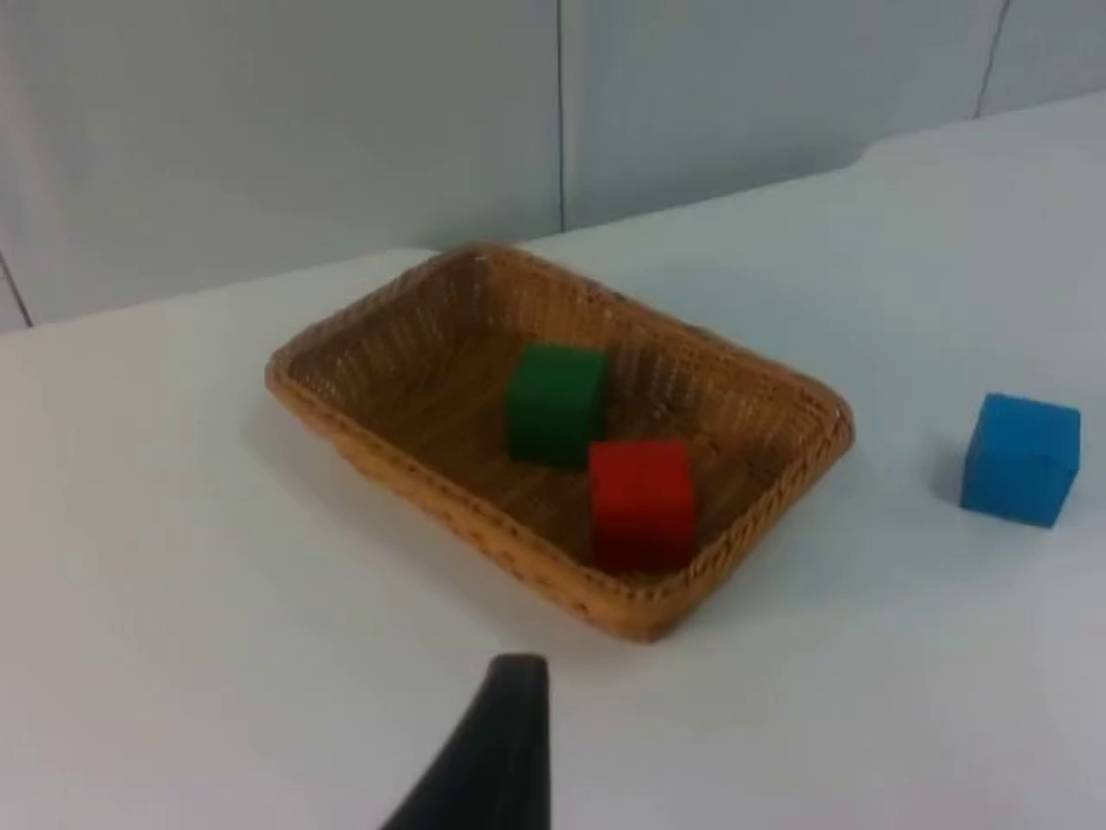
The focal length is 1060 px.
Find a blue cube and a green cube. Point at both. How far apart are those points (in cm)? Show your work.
Blue cube: pixel (1023, 453), depth ≈ 56.0 cm
Green cube: pixel (559, 384), depth ≈ 58.3 cm
Gap in the image plane ≈ 24.7 cm
Depth gap = 58.3 − 56.0 = 2.3 cm
Straight-line distance = √(gap in the image plane² + depth gap²) = √(24.7² + 2.3²) = 24.8 cm
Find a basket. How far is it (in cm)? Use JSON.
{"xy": [398, 379], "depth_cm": 66.1}
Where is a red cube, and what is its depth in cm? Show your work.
Position in the image: (643, 491)
Opposite edges: (640, 442), (645, 571)
Size in the image = √((645 − 640)² + (571 − 442)²) = 129 px
Real size ≈ 6.6 cm
Distance from the camera = focal length × real size / size in the image = 1060 × 6.6 / 129 = 54.2 cm
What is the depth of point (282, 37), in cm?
67.0
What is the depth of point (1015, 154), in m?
0.905
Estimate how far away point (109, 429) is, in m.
0.653
